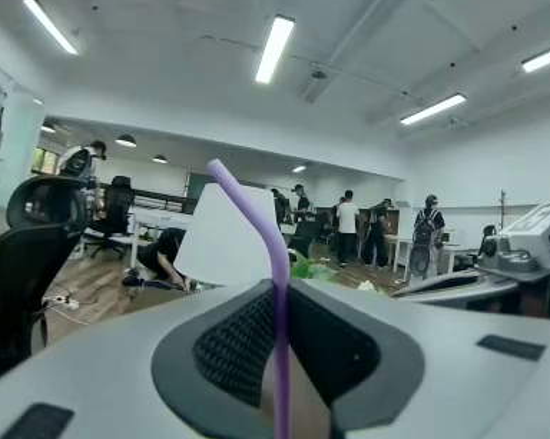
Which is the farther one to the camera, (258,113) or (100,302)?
(258,113)

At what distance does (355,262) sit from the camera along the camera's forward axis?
5.221 meters

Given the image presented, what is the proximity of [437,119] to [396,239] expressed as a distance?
8.888ft

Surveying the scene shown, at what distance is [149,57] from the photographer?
3.067 m

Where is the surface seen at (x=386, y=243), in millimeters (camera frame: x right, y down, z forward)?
(2624, 647, 4902)

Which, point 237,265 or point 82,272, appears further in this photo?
point 82,272

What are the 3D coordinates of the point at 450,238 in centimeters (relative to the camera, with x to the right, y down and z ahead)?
(317.5, 46.8, 337.5)

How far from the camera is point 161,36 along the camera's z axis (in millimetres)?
2549

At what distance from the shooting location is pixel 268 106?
373.5 cm

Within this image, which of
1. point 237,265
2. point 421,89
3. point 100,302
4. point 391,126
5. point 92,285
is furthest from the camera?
point 391,126

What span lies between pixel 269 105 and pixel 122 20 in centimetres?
312.3

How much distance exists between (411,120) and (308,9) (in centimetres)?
242.8

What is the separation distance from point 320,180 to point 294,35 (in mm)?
3407

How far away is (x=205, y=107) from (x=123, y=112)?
5.048ft

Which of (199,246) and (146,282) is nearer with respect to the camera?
(199,246)

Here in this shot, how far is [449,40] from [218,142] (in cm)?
395.2

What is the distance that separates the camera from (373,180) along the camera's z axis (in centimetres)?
520.1

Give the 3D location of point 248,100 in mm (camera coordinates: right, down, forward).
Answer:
(-509, -2219, 3636)

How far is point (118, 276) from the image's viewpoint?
2263 millimetres

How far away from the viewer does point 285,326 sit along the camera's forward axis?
4.47 inches

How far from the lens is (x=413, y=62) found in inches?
93.53

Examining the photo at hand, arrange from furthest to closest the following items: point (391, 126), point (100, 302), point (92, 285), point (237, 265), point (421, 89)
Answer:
point (391, 126) > point (421, 89) > point (92, 285) > point (100, 302) > point (237, 265)

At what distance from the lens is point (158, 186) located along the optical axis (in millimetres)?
5187
